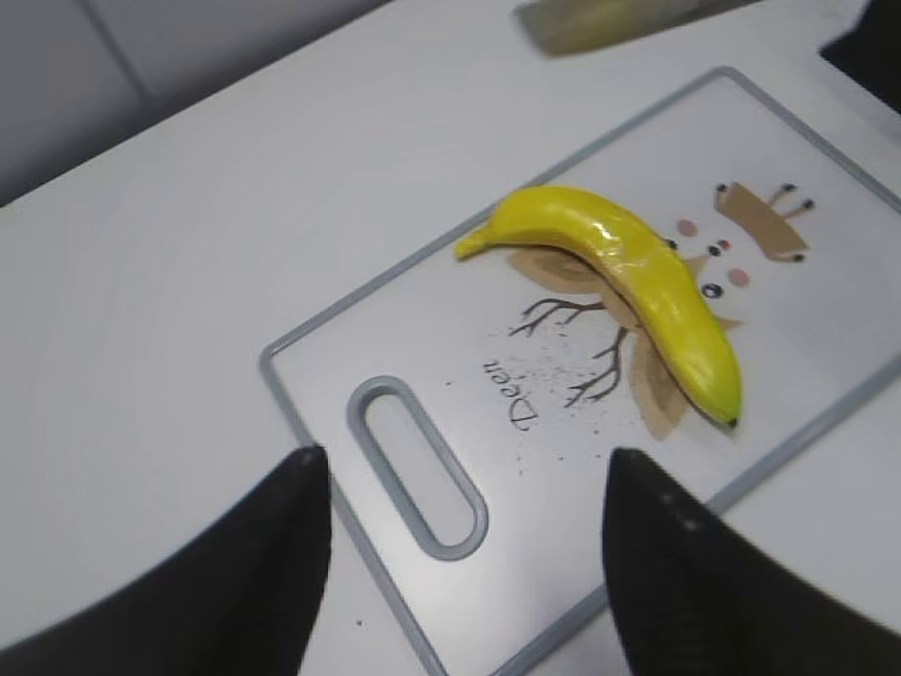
Q1. How much reach is still needed along the approach axis to get level with the banana seen at column 570, row 218? Answer in a sentence.
A1. That'd be 29.4 cm.

Q2. How far do the fingertips need to slide left or right to match up with the banana seen at column 570, row 218? Tell me briefly.
A2. Probably 6.3 cm to the right.

